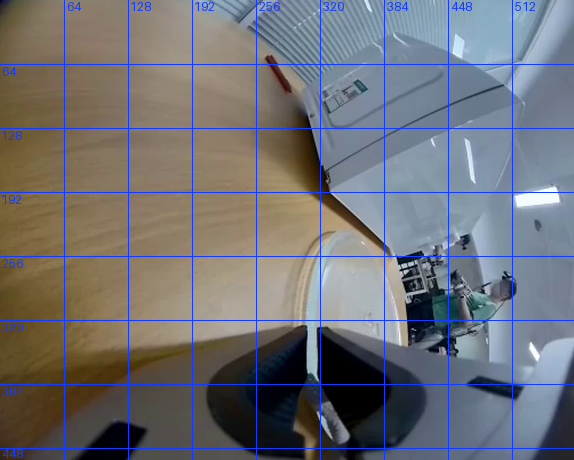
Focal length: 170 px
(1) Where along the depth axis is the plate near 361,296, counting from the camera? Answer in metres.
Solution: 0.178 m
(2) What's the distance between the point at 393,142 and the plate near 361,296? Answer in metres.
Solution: 0.174 m
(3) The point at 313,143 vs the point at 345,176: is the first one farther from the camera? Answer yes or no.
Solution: yes
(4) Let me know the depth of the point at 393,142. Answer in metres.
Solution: 0.150 m
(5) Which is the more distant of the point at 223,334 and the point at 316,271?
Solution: the point at 316,271
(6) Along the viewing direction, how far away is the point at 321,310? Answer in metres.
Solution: 0.131 m
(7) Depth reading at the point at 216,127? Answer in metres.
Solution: 0.131 m
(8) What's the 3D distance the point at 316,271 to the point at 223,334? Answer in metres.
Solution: 0.092 m
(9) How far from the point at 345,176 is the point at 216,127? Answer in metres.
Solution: 0.135 m
